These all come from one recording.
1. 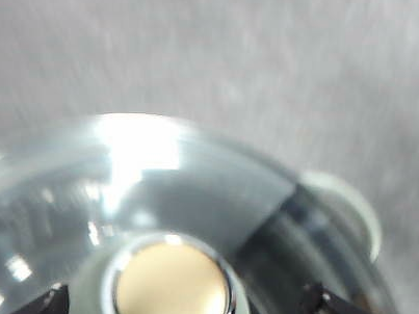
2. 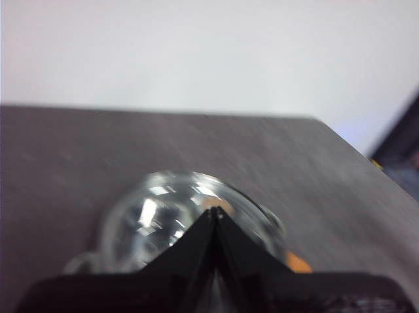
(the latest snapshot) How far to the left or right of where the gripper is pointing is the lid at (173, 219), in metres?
0.061 m left.
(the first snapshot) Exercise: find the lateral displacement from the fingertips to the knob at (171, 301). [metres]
0.005 m left.
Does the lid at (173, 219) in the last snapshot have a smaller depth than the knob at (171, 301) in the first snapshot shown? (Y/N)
N.
